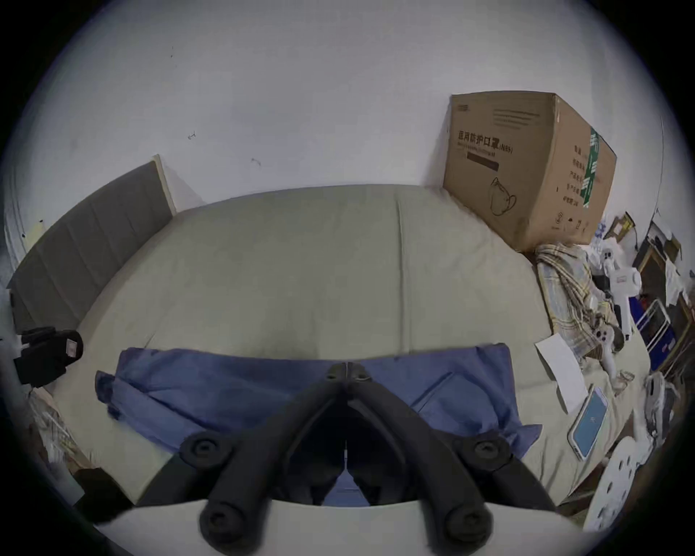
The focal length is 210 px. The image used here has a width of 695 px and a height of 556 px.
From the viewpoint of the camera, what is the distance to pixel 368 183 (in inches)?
36.16

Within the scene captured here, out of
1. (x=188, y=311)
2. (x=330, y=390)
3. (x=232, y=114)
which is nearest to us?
(x=330, y=390)

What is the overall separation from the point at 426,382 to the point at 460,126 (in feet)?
3.211

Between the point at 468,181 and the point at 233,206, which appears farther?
the point at 233,206

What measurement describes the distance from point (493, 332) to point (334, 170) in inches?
35.10

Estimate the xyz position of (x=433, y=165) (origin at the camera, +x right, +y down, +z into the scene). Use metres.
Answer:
(0.425, -0.561, 0.862)

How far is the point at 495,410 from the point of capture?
18.4 centimetres

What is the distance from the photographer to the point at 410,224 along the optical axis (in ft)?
1.875

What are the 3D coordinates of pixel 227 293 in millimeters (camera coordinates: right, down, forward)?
(-246, 31, 373)

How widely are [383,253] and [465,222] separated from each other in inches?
14.50

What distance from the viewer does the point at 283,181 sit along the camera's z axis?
35.03 inches

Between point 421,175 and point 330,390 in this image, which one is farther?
point 421,175

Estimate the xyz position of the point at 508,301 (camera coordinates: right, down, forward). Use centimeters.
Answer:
(32.8, 4.7, 33.5)

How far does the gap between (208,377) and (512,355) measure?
0.475m

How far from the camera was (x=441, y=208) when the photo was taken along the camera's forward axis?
0.680 m

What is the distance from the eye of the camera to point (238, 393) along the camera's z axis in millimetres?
220

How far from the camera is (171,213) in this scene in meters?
0.841

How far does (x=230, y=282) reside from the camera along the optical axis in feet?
1.307

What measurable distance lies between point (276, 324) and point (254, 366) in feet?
0.267

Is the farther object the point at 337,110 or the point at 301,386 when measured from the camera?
the point at 337,110

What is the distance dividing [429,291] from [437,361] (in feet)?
0.479

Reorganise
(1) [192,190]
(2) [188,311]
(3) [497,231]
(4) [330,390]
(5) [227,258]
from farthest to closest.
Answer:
(1) [192,190], (3) [497,231], (5) [227,258], (2) [188,311], (4) [330,390]

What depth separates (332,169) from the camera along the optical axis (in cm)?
86.9
